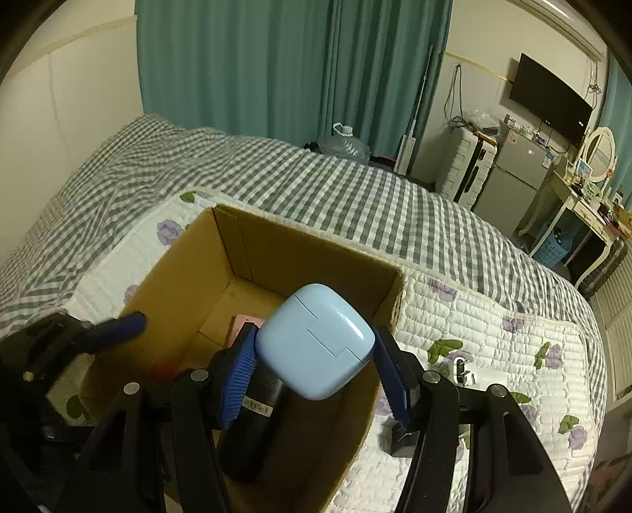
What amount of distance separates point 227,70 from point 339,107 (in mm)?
1206

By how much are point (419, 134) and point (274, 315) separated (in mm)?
2085

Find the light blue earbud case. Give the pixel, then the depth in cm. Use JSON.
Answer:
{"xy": [316, 341], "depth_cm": 10.0}

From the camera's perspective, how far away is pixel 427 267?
0.281m

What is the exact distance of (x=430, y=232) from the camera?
319mm

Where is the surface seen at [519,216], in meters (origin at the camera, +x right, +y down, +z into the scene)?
(1.479, -0.353, 1.291)

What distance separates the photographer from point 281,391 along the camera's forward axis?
0.204m

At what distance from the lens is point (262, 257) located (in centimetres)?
23.9

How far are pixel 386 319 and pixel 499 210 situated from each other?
1773 mm

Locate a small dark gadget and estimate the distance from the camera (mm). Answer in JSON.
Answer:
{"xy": [402, 438], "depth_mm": 179}

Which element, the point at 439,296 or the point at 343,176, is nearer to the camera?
the point at 439,296

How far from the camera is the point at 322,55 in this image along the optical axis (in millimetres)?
1437

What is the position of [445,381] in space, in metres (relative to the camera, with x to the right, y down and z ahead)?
(0.046, 0.041, 0.070)

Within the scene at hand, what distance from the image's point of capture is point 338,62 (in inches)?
58.12

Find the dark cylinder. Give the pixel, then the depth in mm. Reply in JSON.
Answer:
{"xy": [252, 414], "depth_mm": 184}

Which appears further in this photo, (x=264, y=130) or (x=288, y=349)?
(x=264, y=130)

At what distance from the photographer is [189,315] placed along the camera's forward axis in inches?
8.80

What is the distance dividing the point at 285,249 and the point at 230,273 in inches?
4.15

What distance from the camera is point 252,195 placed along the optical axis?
36.0cm

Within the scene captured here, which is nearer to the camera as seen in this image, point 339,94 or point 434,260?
point 434,260
